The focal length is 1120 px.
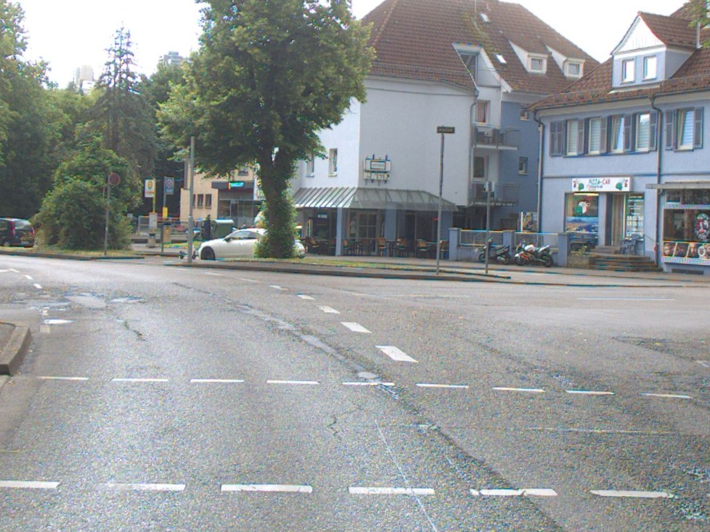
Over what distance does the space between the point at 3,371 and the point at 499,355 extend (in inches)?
228

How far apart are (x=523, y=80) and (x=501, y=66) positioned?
145cm

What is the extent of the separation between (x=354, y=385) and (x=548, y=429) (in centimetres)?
239

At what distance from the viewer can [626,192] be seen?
49.8 metres

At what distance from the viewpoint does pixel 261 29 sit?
32.9m

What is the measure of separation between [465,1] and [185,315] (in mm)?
50977

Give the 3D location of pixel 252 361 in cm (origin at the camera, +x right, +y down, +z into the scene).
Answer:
(-107, 94, 1169)

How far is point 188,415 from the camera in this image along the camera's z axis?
28.0 ft

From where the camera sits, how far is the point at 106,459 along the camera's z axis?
703cm

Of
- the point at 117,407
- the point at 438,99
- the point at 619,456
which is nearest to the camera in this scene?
the point at 619,456

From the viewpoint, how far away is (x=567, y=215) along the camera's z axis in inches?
2102

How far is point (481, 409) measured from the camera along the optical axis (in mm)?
9081

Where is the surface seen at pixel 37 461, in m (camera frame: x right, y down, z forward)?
(-1.91, 1.12, 6.75)

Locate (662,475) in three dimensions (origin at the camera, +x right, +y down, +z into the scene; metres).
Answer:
(1.88, 1.22, 6.90)

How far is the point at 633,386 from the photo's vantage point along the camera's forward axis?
10953 mm

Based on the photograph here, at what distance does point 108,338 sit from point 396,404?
561cm

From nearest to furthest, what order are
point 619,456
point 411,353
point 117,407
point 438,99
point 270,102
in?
point 619,456, point 117,407, point 411,353, point 270,102, point 438,99

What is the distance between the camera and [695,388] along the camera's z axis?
11.0 m

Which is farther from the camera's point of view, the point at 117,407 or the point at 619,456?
the point at 117,407

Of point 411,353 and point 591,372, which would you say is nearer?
point 591,372

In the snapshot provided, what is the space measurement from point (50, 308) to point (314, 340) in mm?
6068

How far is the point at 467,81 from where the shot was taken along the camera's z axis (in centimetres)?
5859

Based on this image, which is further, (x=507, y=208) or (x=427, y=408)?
(x=507, y=208)
